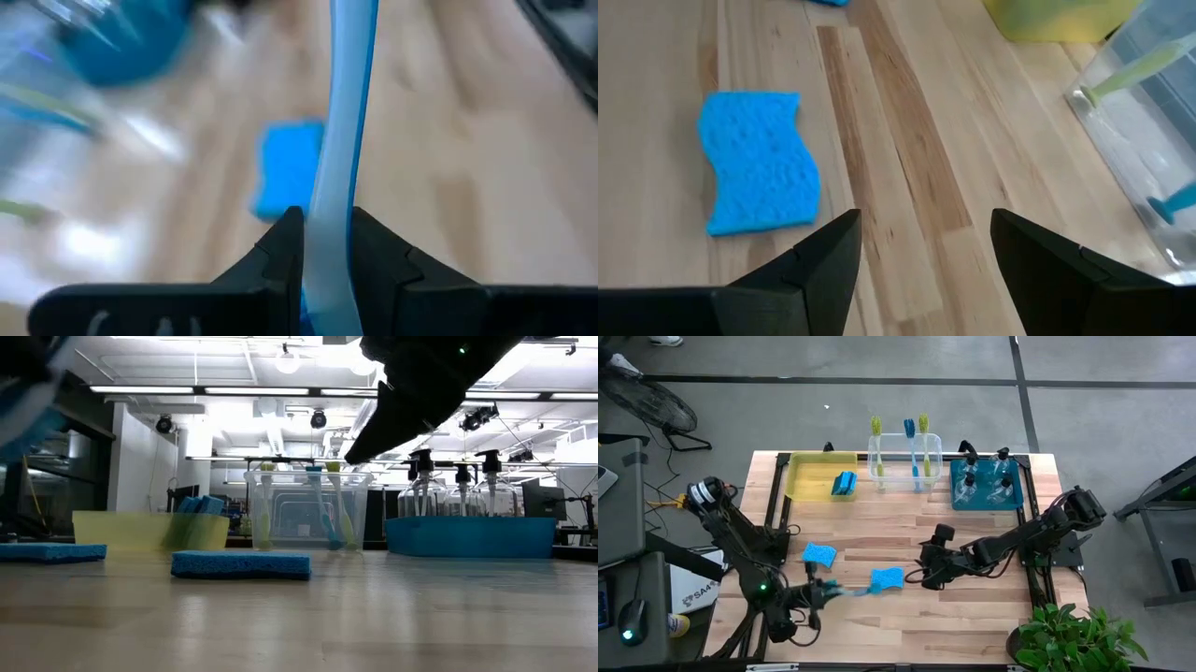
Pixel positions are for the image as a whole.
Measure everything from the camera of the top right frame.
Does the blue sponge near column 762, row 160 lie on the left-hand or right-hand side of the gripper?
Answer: Left.
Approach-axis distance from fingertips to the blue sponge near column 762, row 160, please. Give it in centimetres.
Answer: 10.0 centimetres.
